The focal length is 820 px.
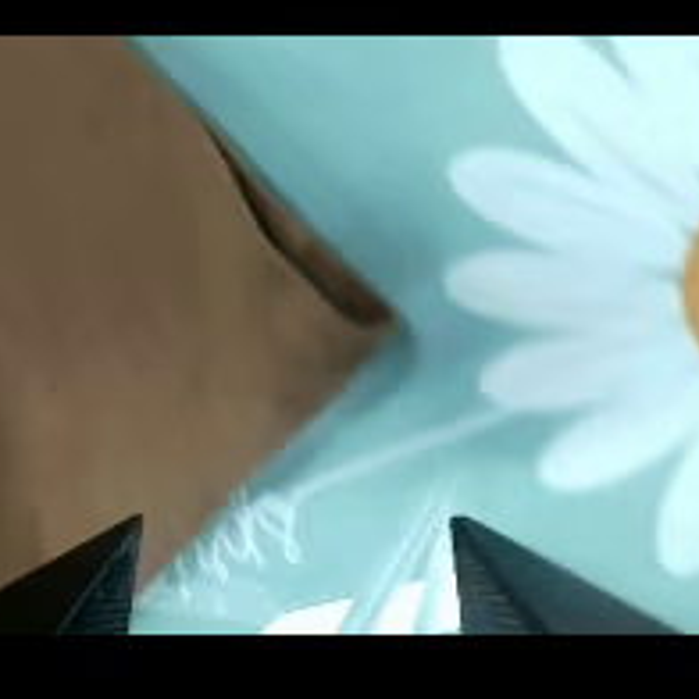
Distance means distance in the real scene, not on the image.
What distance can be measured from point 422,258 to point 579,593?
0.239 ft

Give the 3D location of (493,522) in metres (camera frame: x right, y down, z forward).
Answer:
(0.035, 0.042, 0.198)

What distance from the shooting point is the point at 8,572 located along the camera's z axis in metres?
0.261

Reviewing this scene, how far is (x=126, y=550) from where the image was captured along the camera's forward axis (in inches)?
6.87

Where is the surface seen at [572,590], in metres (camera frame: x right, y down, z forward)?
(0.040, 0.044, 0.151)

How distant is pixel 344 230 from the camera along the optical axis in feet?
0.587

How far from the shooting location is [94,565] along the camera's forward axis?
15.7 centimetres

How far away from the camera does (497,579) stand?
165 millimetres

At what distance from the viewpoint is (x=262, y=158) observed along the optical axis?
17.9cm

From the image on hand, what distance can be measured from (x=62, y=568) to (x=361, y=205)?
0.096 metres

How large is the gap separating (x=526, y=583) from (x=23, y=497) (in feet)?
0.547

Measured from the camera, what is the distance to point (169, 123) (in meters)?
0.184

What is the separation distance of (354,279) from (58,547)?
0.144 meters

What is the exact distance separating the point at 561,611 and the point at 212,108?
0.405 feet

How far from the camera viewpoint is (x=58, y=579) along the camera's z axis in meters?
0.148

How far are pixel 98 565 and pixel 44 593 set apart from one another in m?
0.017

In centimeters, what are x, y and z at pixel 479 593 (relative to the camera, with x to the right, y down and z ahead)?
(2.8, 5.2, 17.5)

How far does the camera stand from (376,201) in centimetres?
17.3
